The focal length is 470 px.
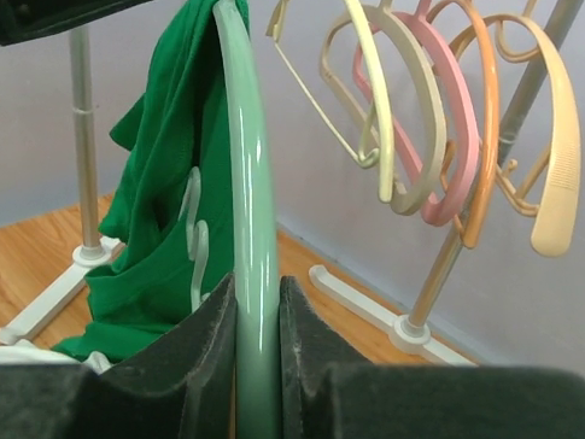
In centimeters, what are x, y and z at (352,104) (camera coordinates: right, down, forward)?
(6.9, -13.2, 54.2)

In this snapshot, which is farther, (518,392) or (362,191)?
(362,191)

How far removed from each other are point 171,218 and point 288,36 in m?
0.583

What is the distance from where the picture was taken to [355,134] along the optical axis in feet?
2.513

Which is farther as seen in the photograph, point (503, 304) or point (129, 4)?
point (503, 304)

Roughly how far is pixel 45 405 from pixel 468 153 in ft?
0.990

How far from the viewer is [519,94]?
1.529ft

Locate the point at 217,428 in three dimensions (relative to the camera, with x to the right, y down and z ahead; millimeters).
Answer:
(-13, 38, 84)

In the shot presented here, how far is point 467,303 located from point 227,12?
0.665 meters

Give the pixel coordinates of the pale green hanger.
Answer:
(253, 216)

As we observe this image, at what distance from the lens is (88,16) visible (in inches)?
7.27

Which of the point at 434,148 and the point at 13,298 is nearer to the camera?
the point at 434,148

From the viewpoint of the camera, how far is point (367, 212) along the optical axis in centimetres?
80.2

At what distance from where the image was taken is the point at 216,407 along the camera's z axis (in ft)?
0.267

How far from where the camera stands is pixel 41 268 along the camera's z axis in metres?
0.686

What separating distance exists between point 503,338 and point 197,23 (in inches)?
26.55

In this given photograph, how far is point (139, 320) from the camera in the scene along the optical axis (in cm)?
33.6

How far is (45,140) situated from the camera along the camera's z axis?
790 millimetres
